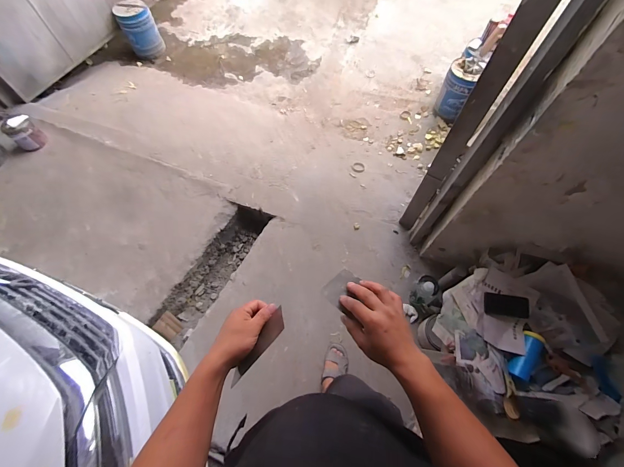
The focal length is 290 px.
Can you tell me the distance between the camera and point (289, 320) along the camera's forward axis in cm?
141.4

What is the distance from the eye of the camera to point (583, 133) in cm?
69.7

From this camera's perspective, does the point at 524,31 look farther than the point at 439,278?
No

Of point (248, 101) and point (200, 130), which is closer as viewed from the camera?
point (200, 130)

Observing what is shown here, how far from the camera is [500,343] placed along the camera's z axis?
1045 mm

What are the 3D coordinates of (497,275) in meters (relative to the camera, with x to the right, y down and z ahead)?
(0.699, 0.160, 1.098)

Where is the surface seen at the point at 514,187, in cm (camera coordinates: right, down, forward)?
(63.7, -14.5, 91.9)

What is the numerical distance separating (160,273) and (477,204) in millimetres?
1520

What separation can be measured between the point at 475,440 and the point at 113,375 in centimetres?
88.5

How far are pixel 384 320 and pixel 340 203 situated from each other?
1.336 m

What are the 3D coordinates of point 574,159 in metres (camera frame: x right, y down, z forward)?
(0.685, -0.192, 0.760)

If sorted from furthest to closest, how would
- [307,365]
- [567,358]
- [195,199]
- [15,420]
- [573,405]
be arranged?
[195,199] > [307,365] > [567,358] > [573,405] > [15,420]

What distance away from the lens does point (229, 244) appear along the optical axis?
5.980ft

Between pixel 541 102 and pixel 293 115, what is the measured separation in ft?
5.964

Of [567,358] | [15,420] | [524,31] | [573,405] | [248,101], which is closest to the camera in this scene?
[15,420]

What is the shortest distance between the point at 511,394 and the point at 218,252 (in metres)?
1.515

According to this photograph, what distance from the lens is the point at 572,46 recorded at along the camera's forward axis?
641mm

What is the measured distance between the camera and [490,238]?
46.22 inches

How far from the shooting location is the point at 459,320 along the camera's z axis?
106.4 centimetres

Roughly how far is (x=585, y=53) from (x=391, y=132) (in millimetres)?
1669

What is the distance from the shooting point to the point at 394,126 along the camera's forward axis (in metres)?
2.247

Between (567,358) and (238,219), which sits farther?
(238,219)

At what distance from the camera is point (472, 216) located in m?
1.115
